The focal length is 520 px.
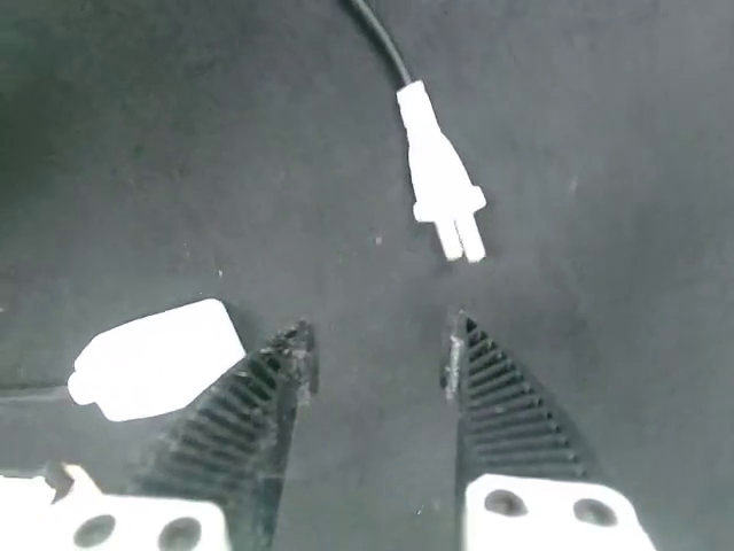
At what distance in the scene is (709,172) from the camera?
6.91 inches

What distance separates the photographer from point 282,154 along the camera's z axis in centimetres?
16.3

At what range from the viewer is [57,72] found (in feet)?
0.493

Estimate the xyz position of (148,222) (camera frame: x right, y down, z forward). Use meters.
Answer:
(-0.069, -0.015, 0.169)

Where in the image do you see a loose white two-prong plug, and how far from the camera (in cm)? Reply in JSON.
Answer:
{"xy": [442, 189], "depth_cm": 16.4}

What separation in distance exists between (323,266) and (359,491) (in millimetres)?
105

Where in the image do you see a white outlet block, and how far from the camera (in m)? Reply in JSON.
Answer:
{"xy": [155, 358], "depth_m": 0.188}

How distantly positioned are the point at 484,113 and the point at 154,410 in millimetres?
158

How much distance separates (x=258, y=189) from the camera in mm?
168

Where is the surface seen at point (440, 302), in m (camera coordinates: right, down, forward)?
(0.029, 0.013, 0.188)

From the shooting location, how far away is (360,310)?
0.188 m

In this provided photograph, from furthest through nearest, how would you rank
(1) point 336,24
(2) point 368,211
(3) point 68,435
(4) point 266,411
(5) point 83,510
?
1. (3) point 68,435
2. (2) point 368,211
3. (1) point 336,24
4. (4) point 266,411
5. (5) point 83,510

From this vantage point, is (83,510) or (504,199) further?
(504,199)

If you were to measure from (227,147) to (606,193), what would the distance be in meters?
0.125

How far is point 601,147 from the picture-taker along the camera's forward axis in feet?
0.557

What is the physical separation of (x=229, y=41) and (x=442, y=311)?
0.369 ft

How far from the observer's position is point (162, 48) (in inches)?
5.89

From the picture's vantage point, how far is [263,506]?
88 millimetres
